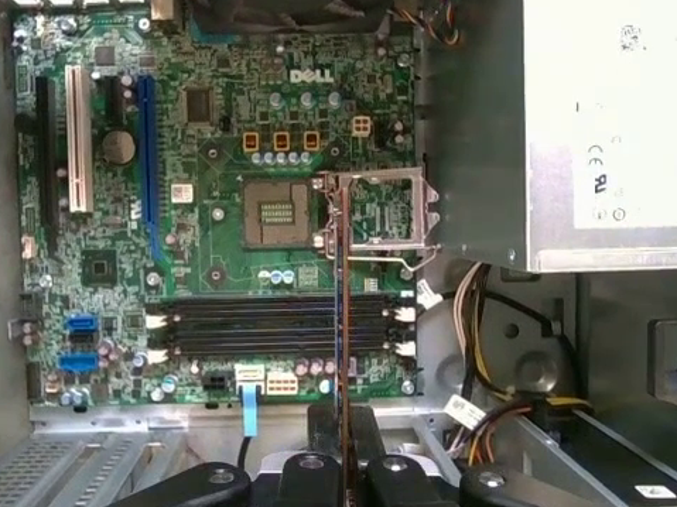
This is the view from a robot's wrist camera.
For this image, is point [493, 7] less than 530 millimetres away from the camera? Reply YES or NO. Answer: YES.
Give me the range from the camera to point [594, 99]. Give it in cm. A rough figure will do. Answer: The depth is 21 centimetres.
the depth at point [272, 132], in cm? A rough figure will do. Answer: 34 centimetres or so.
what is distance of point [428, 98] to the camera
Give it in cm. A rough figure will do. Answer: About 35 centimetres.
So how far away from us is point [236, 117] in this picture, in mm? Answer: Point [236, 117] sits about 339 millimetres away.
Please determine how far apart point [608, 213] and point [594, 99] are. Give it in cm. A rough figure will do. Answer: The distance is about 4 centimetres.
